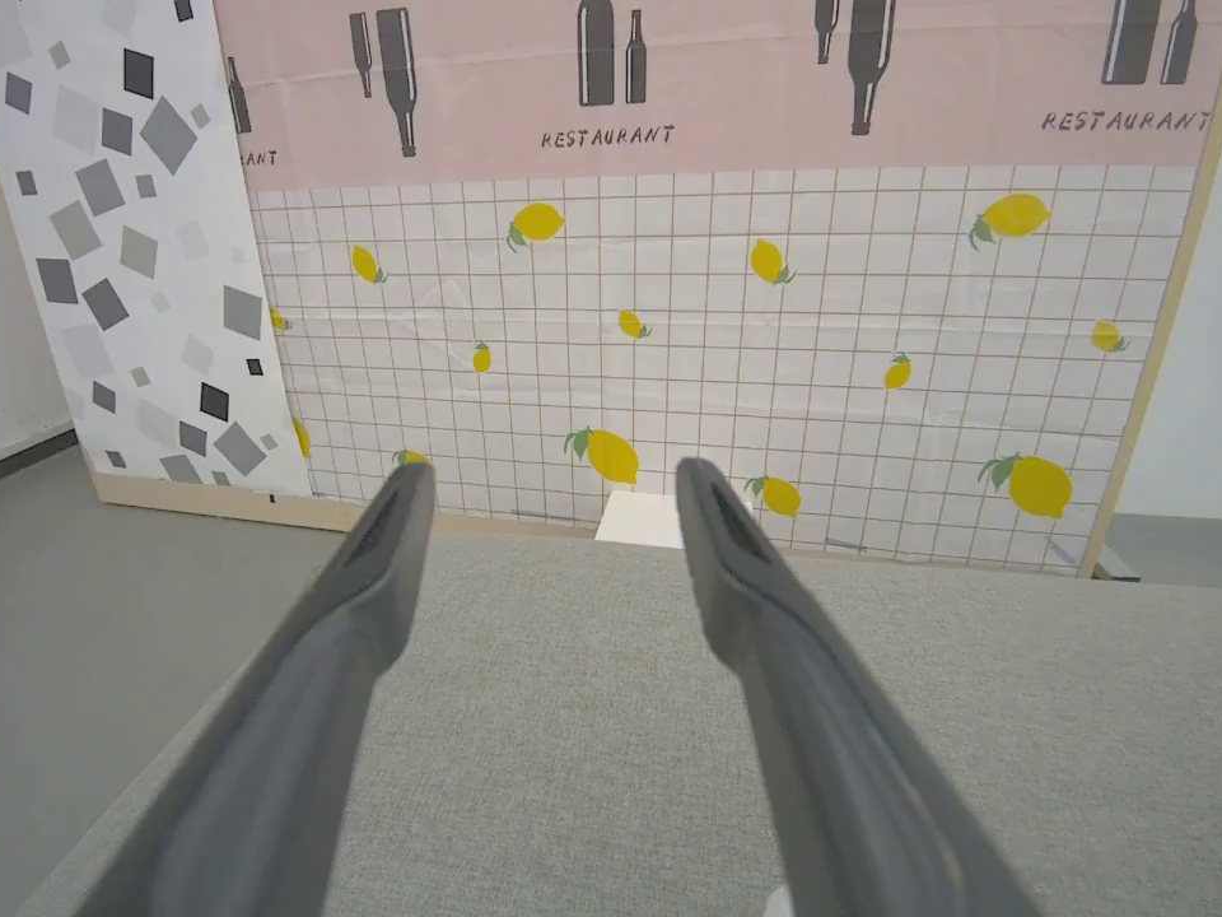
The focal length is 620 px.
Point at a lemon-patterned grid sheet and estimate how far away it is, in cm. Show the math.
Position in the image: (859, 333)
Edge pixels: (284, 369), (1139, 369)
Size in the image = 1139 − 284 = 855 px
True size ≈ 124.2 cm
Depth = focal length × true size ÷ size in the image = 620 × 124.2 ÷ 855 = 90.1 cm
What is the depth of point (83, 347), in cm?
118.1
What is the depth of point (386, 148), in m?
0.883
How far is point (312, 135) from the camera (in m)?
0.902
